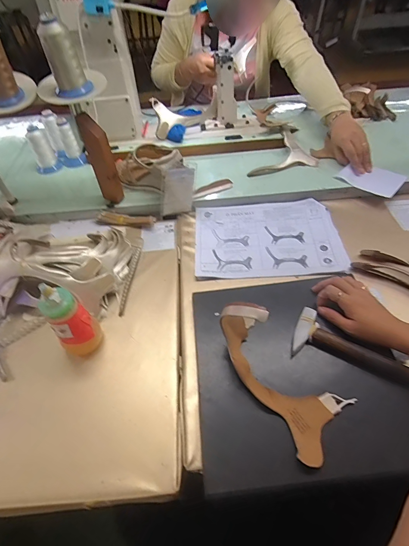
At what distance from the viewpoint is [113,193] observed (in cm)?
70.2

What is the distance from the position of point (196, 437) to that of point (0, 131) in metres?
1.266

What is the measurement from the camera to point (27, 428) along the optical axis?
45.2 centimetres

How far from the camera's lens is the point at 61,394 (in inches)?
18.92

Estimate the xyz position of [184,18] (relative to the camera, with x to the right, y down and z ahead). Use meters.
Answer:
(-0.060, -0.761, 0.920)

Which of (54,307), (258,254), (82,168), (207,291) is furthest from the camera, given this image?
(82,168)

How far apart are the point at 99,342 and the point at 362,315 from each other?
0.430m

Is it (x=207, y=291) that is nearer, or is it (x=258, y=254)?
(x=207, y=291)

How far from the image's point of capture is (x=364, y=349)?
0.462 m

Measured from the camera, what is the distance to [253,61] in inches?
38.44

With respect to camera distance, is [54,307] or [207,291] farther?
[207,291]

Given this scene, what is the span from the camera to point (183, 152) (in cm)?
84.6

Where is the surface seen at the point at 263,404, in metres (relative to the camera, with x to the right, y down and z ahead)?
(0.083, 0.183, 0.429)

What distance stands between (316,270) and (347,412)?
26.9 cm

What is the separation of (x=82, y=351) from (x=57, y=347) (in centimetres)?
5.3

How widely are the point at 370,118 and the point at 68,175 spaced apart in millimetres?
857

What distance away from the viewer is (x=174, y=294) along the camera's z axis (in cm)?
58.4

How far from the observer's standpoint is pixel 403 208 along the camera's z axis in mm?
695

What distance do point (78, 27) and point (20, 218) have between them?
448 millimetres

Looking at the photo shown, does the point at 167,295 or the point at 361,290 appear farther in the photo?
the point at 167,295

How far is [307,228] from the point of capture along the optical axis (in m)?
0.670

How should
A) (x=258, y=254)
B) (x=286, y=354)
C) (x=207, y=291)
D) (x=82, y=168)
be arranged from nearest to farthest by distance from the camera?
(x=286, y=354) → (x=207, y=291) → (x=258, y=254) → (x=82, y=168)

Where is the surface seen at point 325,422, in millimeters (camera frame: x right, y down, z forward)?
(163, 202, 415)
